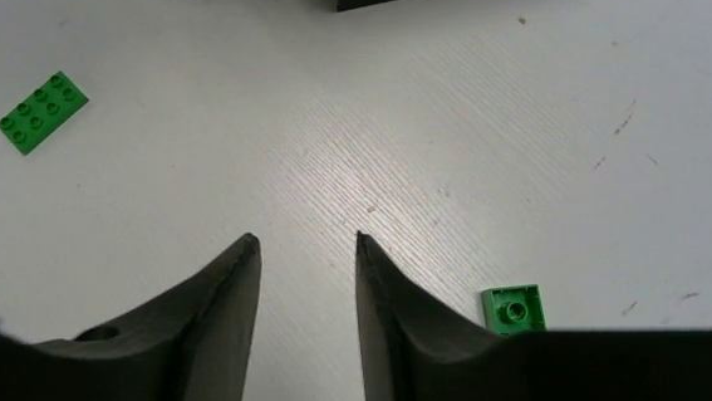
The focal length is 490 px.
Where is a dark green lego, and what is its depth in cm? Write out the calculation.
Position in the image: (49, 107)
Edge pixels: (10, 139), (75, 85)
Apparent size = √((75 − 10)² + (139 − 85)²) = 85 px
Real size ≈ 6.3 cm
Distance = focal length × real size / apparent size = 490 × 6.3 / 85 = 36.3 cm
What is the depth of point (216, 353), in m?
0.095
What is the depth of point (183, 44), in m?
0.398
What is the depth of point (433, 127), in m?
0.372
